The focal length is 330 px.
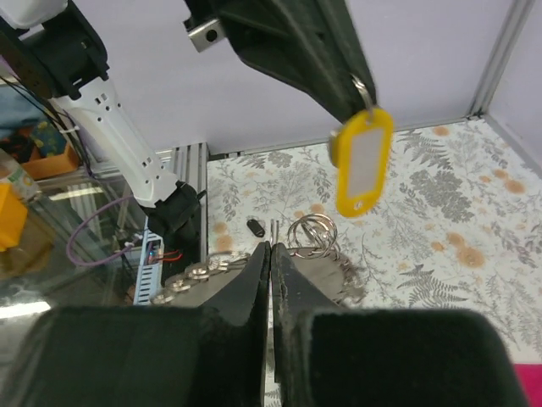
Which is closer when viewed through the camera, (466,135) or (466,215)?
(466,215)

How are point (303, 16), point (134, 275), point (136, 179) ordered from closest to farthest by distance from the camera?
1. point (303, 16)
2. point (136, 179)
3. point (134, 275)

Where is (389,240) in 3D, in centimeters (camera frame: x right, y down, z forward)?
(21.6, 6.2, 62.0)

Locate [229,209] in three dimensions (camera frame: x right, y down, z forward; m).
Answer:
(-0.095, 0.004, 0.707)

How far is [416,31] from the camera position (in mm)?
714

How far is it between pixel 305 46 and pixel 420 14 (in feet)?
2.419

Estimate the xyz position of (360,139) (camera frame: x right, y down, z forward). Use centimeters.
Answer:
(3.1, -2.4, 11.8)

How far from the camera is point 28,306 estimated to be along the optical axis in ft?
1.950

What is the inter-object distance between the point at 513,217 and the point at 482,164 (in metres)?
0.150

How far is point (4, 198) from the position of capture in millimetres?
673

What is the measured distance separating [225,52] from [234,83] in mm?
71

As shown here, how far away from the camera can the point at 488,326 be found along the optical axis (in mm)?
33

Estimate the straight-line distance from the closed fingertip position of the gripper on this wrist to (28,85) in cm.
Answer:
41.1

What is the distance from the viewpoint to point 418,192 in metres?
0.691

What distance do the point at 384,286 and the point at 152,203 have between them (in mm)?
407

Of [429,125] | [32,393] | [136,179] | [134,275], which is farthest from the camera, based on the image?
[429,125]

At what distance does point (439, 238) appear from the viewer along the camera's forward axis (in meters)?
0.614

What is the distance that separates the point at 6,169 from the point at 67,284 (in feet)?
1.001

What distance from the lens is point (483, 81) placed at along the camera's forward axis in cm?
82.2

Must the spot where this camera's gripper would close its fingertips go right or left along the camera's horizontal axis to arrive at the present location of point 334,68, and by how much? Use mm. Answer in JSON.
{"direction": "right", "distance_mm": 21}

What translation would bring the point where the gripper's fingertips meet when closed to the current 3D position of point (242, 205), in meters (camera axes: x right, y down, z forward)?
(-0.066, -0.022, 0.560)

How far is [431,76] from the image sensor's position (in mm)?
800

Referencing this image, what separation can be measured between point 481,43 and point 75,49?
0.821m

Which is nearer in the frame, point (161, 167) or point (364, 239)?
point (161, 167)

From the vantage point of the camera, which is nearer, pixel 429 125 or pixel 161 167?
pixel 161 167

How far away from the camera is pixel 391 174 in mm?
731

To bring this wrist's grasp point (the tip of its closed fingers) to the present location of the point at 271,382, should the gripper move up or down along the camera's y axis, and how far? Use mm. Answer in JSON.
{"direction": "down", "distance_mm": 27}
